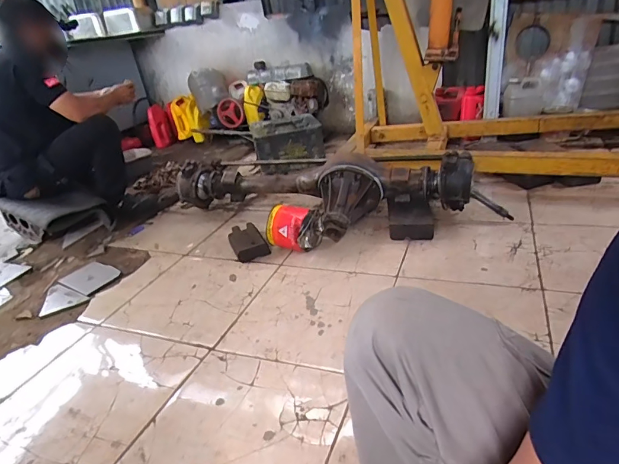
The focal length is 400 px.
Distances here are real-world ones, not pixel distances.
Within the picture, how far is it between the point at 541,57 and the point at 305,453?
2184 mm

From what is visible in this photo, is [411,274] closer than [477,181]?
Yes

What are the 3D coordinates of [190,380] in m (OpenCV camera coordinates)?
(-0.286, 0.359, 0.997)

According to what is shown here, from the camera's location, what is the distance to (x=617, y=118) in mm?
1753

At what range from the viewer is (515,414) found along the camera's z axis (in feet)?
1.12

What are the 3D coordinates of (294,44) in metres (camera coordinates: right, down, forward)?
(-0.092, -1.177, 2.540)

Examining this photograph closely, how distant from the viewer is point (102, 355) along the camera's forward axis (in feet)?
3.61

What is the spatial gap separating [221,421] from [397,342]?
25.34 inches

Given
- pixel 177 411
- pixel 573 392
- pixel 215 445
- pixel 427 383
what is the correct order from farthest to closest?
pixel 177 411 > pixel 215 445 > pixel 427 383 > pixel 573 392

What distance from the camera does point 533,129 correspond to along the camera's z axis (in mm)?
1946

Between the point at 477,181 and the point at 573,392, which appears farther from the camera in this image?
the point at 477,181

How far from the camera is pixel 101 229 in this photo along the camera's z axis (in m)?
1.84

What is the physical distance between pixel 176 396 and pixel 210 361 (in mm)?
121

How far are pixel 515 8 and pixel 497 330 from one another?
88.90 inches

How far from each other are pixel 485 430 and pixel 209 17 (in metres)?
2.72

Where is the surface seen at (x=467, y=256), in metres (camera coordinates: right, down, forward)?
(0.517, 0.081, 1.283)

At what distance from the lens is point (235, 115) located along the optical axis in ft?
8.62

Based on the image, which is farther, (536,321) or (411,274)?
(411,274)

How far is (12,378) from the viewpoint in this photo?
108.9 cm

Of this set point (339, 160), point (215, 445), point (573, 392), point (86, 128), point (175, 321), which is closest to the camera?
point (573, 392)

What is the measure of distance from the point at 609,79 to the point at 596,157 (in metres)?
0.91

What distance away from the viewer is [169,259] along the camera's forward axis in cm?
156.6

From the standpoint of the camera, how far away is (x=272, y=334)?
3.582 ft
